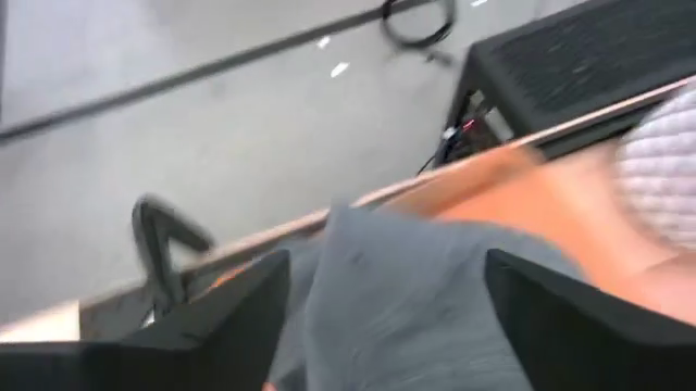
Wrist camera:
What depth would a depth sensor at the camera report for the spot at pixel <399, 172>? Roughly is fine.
It's about 1.3 meters away.
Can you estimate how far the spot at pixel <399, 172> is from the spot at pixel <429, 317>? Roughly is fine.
Around 1.1 meters.
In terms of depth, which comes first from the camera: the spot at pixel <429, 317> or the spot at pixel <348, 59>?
The nearer one is the spot at pixel <429, 317>.
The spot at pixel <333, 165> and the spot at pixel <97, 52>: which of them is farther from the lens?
The spot at pixel <97, 52>, I'd say.
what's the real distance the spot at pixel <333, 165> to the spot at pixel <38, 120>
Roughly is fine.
They're about 1.3 meters apart.
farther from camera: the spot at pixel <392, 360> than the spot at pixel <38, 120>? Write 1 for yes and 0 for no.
0
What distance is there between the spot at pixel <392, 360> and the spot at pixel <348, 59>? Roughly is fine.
Roughly 1.5 meters.
